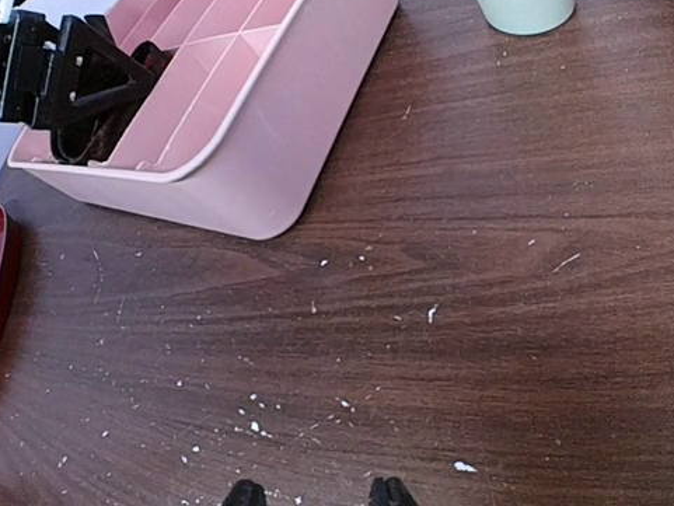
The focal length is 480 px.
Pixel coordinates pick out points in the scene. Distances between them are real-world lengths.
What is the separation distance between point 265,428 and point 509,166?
17.5cm

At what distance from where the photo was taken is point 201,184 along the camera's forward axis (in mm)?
209

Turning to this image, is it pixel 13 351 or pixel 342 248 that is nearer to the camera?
pixel 342 248

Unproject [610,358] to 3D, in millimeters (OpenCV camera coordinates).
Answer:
(107, 41, 163)

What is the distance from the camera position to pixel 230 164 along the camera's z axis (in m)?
0.21

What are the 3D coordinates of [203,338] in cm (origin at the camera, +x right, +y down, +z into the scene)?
(-7.6, 4.9, 26.4)

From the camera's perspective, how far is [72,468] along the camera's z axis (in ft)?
0.88

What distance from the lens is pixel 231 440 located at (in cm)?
22.5

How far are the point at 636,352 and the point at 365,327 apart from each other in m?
0.12

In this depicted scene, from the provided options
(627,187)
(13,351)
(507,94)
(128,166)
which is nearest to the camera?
(627,187)

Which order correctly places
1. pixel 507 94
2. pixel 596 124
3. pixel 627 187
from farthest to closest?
pixel 507 94 → pixel 596 124 → pixel 627 187

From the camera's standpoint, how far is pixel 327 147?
26.8 centimetres

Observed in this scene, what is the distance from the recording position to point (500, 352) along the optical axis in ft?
0.61

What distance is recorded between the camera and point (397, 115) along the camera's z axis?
10.64 inches

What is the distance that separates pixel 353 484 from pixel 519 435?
0.07 metres

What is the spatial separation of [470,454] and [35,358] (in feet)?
1.16

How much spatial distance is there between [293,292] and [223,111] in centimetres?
11.7

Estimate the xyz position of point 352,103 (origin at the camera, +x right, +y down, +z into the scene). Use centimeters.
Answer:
(1.0, -9.5, 29.2)

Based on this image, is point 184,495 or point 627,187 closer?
point 627,187

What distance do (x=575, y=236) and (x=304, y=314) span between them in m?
0.14

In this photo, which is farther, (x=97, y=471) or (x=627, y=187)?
(x=97, y=471)

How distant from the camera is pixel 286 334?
239 mm

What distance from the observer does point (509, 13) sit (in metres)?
0.24
